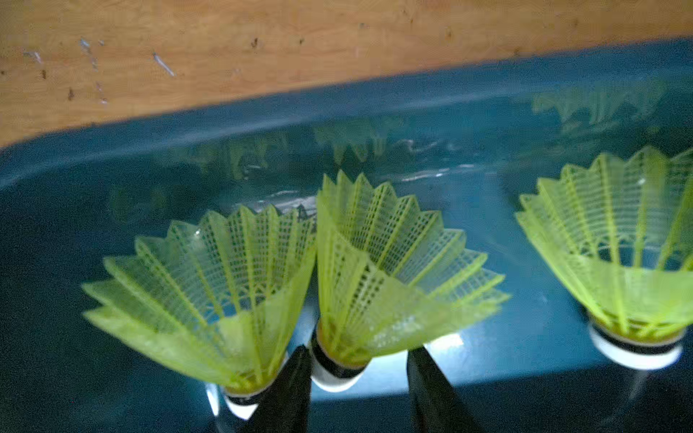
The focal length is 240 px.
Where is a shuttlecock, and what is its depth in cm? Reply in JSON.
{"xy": [607, 220], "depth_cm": 9.7}
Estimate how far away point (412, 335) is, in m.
0.085
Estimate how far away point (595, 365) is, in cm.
11.9
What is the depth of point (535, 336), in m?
0.116
